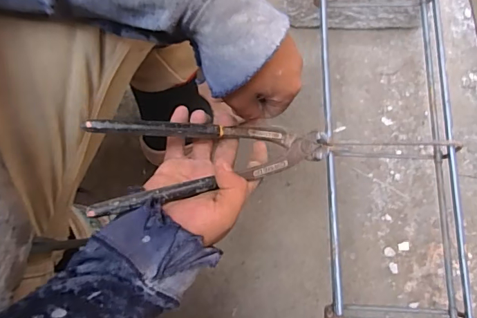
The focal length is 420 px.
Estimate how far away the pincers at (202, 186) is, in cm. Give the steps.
Edge pixels: (85, 212), (329, 142)
Physical span ≈ 22.5 cm
Apparent span = √((329 - 85)² + (212 - 142)²) = 254 px
Depth = focal length × physical span / apparent span = 420 × 22.5 / 254 = 37.2 cm
